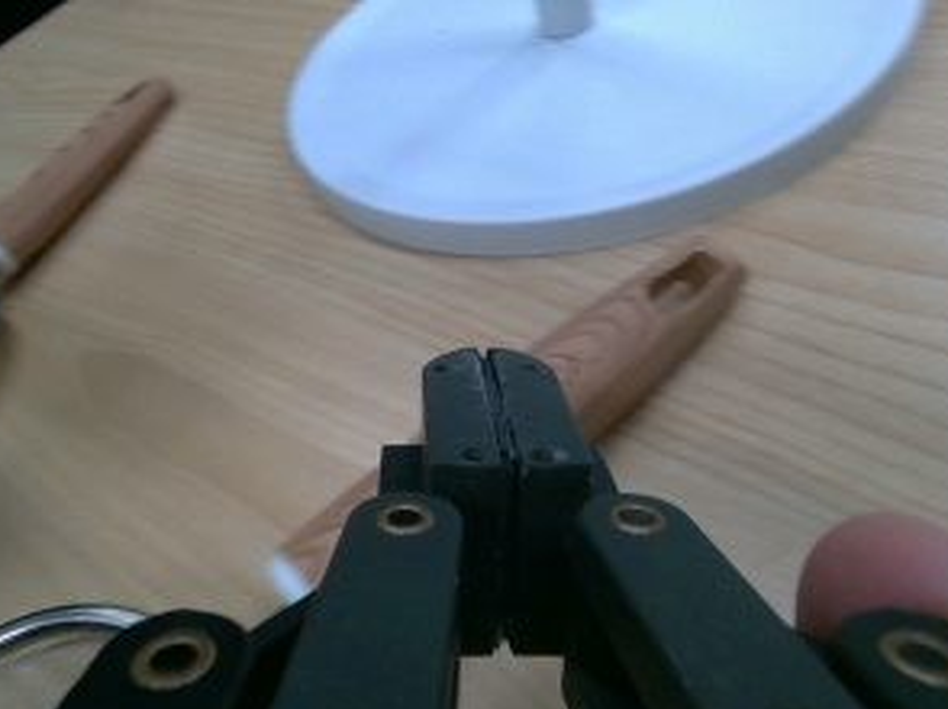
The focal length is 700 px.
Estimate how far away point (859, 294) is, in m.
0.156
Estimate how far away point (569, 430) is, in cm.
8.3
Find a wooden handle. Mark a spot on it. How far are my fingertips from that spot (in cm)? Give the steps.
Where the fingertips would meet: pixel (495, 427), depth ≈ 11.2 cm
Wooden handle: pixel (37, 214), depth ≈ 26.2 cm
Forward = object depth - fingertip depth = 26.2 - 11.2 = 15.0 cm
Right of the fingertips ≈ -16.0 cm
Down from the fingertips ≈ -7.1 cm
Distance = sqrt(forward^2 + right^2 + down^2) = sqrt(15.0^2 + (-16.0)^2 + (-7.1)^2) = 23.1 cm
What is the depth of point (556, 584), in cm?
8.0
